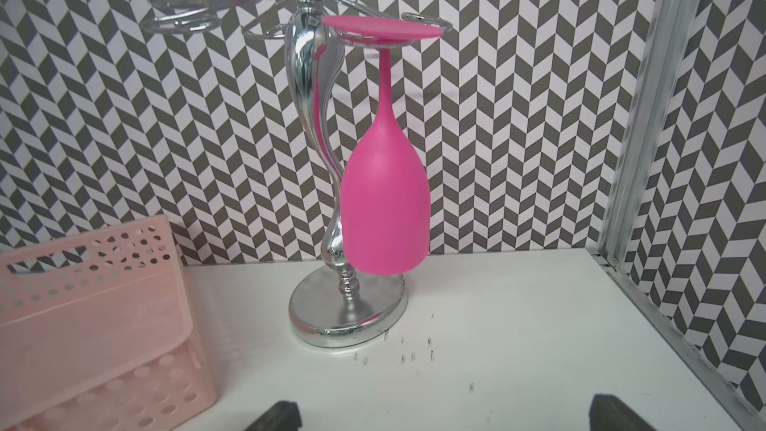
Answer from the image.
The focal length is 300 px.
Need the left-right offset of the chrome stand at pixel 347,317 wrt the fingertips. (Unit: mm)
90 to the left
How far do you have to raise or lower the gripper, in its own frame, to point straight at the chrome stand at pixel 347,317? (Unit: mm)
139 down
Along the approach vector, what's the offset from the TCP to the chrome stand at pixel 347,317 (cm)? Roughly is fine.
20
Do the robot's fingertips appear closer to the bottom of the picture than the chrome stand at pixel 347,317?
yes
